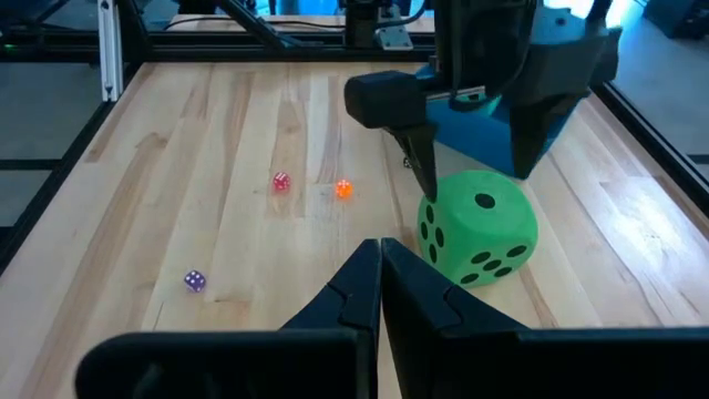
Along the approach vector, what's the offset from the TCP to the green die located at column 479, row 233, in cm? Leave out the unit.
15.5
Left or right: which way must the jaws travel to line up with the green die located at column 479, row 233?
right
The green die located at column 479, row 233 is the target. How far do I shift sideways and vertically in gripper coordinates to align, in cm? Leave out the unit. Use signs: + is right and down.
(8.6, 6.8)
